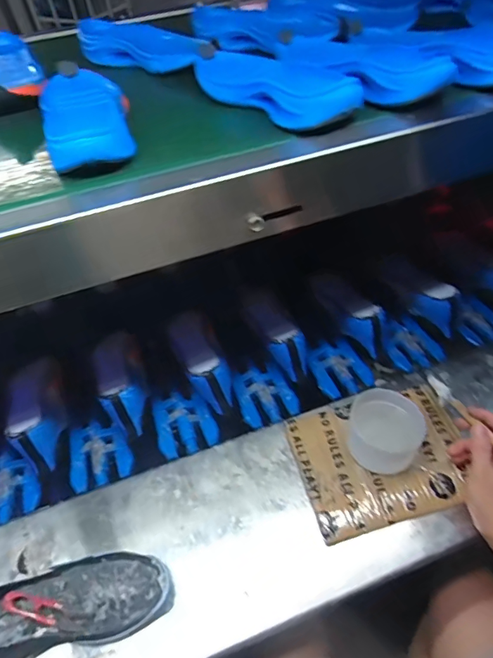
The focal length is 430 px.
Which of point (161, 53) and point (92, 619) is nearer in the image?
point (92, 619)

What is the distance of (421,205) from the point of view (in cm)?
79.8

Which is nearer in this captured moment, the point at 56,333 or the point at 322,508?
the point at 322,508

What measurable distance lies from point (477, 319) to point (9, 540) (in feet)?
2.826

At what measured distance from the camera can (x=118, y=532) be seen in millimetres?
572

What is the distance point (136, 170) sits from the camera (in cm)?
45.0

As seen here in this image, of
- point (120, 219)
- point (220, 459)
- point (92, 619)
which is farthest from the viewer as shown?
point (120, 219)

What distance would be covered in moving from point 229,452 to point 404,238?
551mm

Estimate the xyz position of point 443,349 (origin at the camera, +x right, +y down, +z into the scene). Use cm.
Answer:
(36.5, 3.8, 79.8)

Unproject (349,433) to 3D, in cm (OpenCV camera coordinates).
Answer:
(14.6, 14.9, 61.1)

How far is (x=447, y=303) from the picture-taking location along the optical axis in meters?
0.758

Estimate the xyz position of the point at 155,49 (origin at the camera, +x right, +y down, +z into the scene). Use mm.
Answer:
(-131, -402, 619)

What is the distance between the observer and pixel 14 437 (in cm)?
62.5

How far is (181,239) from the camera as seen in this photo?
94.8 centimetres

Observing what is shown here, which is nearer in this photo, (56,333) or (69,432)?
(69,432)

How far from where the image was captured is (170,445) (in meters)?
0.689

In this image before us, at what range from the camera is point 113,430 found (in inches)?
28.62

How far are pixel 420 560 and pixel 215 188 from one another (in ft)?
2.388

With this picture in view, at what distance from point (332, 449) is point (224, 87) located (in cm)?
49.4

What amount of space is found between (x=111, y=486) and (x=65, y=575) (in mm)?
119

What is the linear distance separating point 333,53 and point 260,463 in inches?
22.61

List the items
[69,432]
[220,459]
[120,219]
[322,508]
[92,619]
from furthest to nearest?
[120,219]
[69,432]
[220,459]
[322,508]
[92,619]

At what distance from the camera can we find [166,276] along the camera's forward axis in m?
0.984
